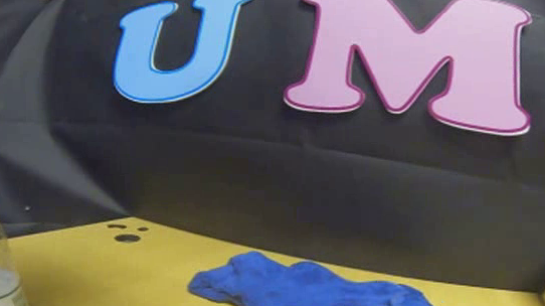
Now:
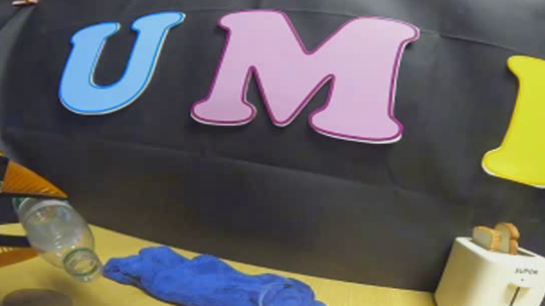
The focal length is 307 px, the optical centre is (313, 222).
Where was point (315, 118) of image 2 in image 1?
[435, 105]
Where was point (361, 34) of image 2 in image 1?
[472, 15]
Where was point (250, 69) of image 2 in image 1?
[353, 48]
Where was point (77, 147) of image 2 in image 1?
[138, 140]
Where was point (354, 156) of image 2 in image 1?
[476, 149]
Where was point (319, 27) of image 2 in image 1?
[423, 5]
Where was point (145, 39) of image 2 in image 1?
[213, 18]
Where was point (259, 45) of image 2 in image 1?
[359, 22]
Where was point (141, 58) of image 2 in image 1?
[211, 38]
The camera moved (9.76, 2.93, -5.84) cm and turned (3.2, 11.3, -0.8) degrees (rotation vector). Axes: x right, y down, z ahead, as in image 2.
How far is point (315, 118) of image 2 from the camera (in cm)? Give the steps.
Same point in image 1: (435, 105)
Lens distortion: too large to triangulate
Depth by eye ≈ 48.8 cm
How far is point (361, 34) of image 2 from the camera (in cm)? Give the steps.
Same point in image 1: (472, 15)
Lens distortion: too large to triangulate
Depth by eye ≈ 43.0 cm
